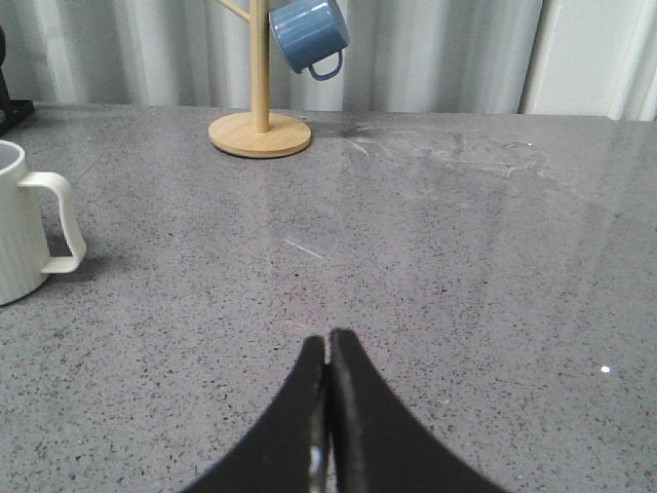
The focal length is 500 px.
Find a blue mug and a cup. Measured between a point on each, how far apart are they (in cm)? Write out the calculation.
Blue mug: pixel (309, 28), depth ≈ 52.8 cm
Cup: pixel (26, 261), depth ≈ 35.1 cm
Gap across the image ≈ 30.0 cm
Depth gap = 52.8 − 35.1 = 17.7 cm
Distance = √(gap across the image² + depth gap²) = √(30.0² + 17.7²) = 34.8 cm
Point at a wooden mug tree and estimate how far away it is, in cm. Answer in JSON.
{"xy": [259, 133], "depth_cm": 62.0}
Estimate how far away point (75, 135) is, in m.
0.630
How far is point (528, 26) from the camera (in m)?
0.698
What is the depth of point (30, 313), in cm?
34.7
